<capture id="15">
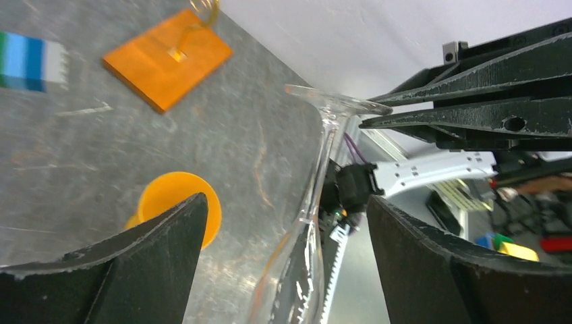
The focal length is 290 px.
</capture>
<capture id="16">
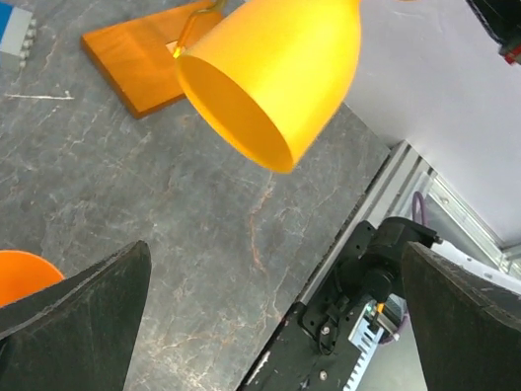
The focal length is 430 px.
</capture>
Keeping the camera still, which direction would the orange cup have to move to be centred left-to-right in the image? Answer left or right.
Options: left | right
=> right
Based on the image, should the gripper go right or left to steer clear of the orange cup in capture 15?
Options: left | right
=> right
